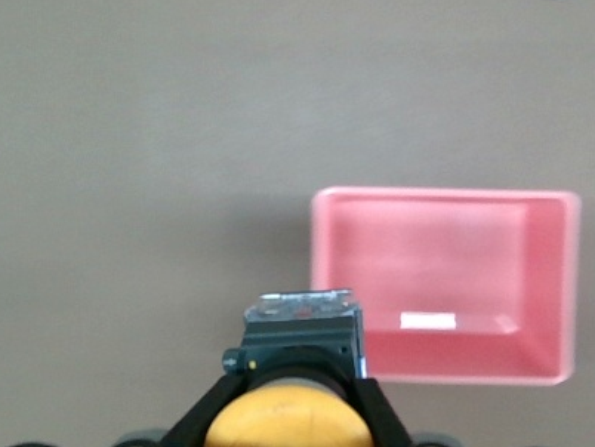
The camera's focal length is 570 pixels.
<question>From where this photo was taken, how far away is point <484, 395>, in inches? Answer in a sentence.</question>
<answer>Measured from the camera, point <484, 395> is 15.5 inches away.</answer>
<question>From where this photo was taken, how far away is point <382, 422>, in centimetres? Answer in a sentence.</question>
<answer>Point <382, 422> lies at roughly 13.5 centimetres from the camera.</answer>
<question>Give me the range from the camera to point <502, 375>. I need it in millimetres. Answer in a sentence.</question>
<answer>Relative to the camera, point <502, 375> sits at a depth of 329 millimetres.</answer>
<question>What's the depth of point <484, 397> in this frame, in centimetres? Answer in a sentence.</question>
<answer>From the lens, point <484, 397> is about 39.3 centimetres away.</answer>
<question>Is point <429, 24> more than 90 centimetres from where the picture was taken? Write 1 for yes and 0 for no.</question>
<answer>0</answer>
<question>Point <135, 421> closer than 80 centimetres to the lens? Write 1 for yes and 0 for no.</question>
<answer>1</answer>
